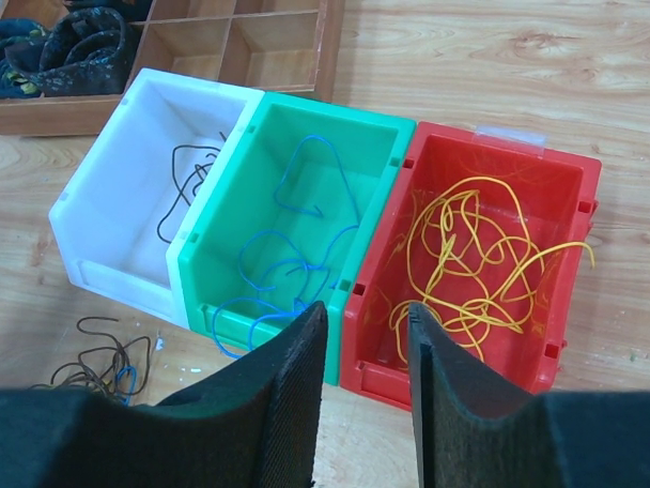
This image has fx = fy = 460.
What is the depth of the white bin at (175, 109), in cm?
36.1
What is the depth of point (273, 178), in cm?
36.4
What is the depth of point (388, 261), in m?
0.292
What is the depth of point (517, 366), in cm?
29.4
